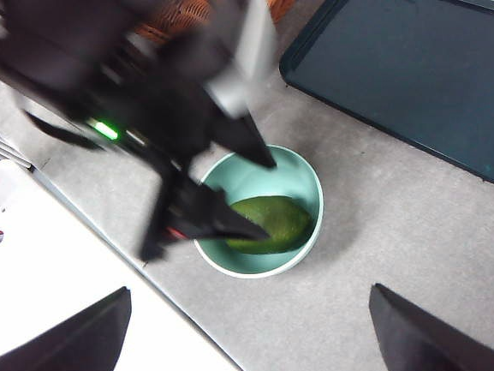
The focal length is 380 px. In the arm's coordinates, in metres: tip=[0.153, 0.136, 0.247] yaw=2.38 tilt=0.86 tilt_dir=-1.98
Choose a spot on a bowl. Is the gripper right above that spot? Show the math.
Bowl: pixel (300, 184)
Where the gripper would land: (351, 347)
Offset right in the image ≈ -0.028 m
Offset up in the image ≈ 0.141 m
Image right, in the arm's axes = (cos(yaw), sin(yaw)) = (cos(2.38), sin(2.38)) = (-0.724, 0.690)
Image up, in the arm's axes = (-sin(yaw), cos(yaw)) = (-0.690, -0.724)
Move = offset right · image right + offset up · image up = -0.028 · (-0.724, 0.690) + 0.141 · (-0.690, -0.724) = (-0.077, -0.121) m
New position = tip + move = (0.153, 0.136) + (-0.077, -0.121) = (0.076, 0.015) m
Distance to move = √((-0.077)² + (-0.121)²) = 0.143 m
Lined up (within 0.02 m)? 0.143 ≥ 0.02, so no
